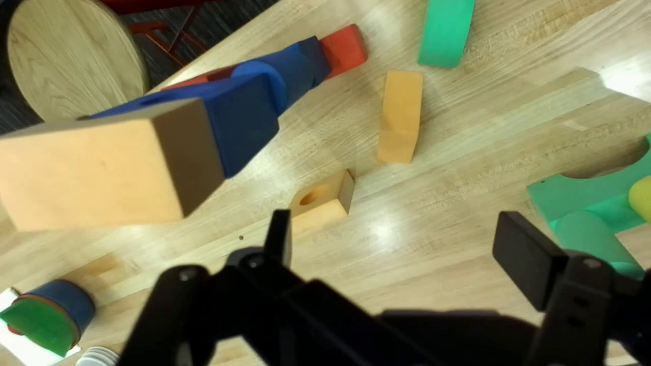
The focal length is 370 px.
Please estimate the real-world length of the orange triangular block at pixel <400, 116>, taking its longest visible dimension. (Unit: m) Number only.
0.096
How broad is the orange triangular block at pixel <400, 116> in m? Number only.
0.038
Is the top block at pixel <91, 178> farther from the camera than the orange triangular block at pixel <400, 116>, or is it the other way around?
orange triangular block
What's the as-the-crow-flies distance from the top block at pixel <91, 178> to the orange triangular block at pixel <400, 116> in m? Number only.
0.293
